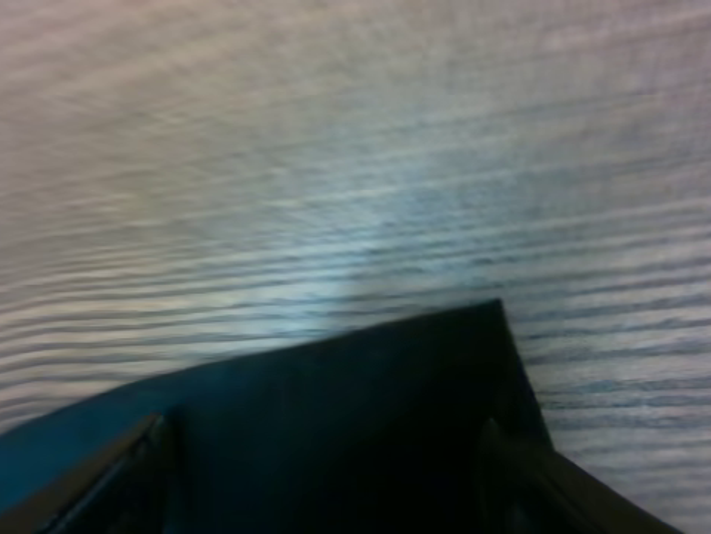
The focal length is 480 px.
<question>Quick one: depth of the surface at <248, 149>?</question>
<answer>about 12.5 centimeters</answer>
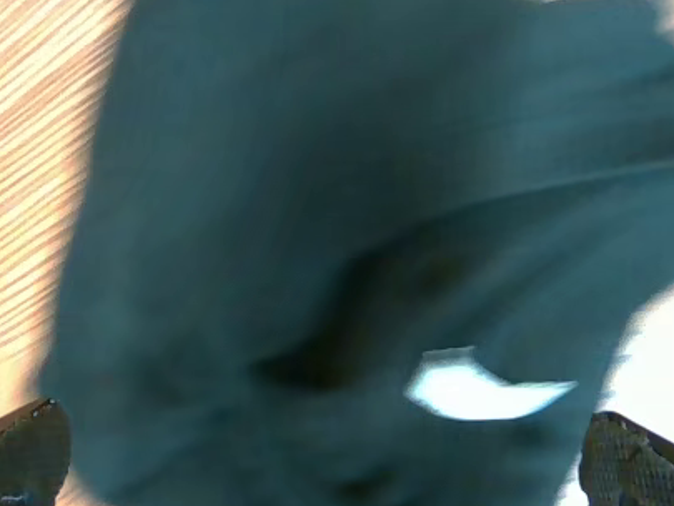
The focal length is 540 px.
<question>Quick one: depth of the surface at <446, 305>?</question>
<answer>about 20.9 centimeters</answer>
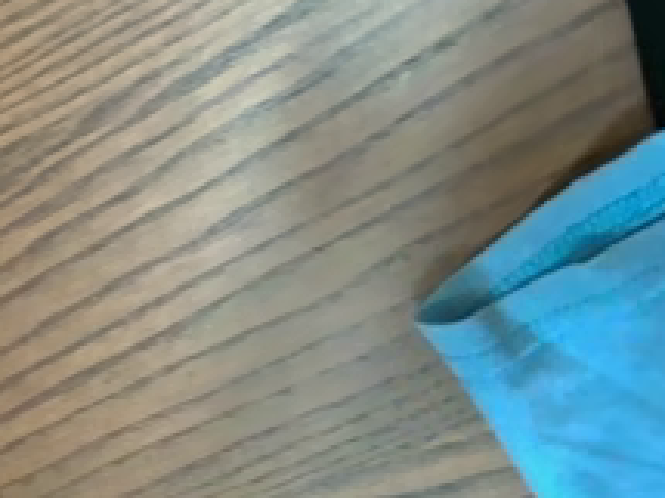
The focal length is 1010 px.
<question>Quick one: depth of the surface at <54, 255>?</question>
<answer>about 27.5 centimeters</answer>
